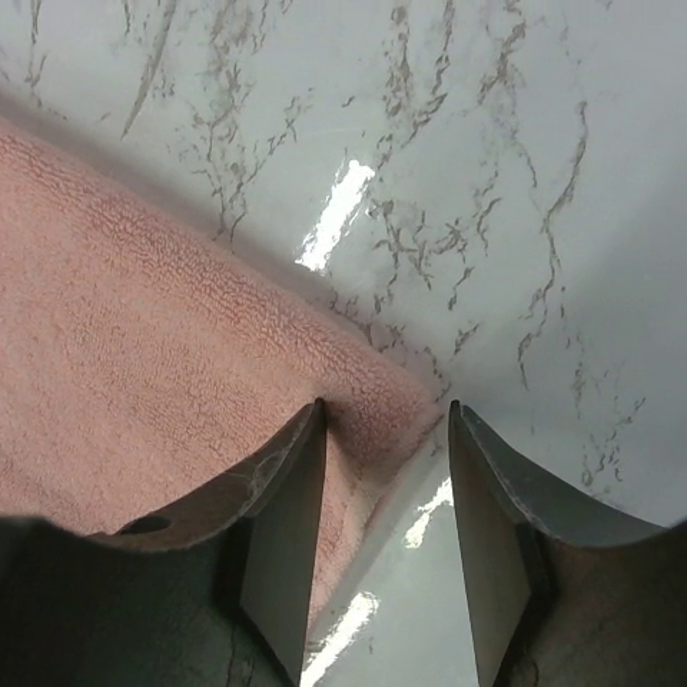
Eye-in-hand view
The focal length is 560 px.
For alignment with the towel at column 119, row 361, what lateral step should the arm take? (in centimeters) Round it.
8 left

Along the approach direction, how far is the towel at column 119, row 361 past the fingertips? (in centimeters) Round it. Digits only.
3

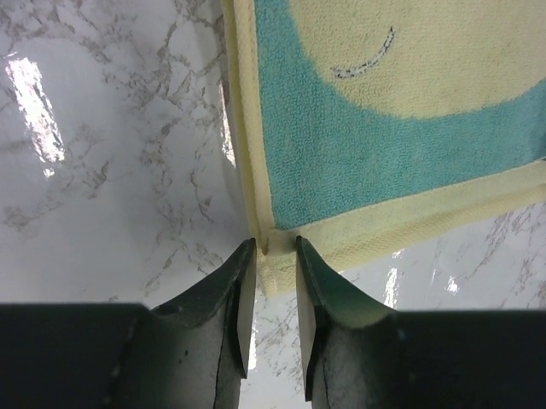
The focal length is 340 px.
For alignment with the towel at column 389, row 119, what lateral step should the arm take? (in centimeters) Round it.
5 right

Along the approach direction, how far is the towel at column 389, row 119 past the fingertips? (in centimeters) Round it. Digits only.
4

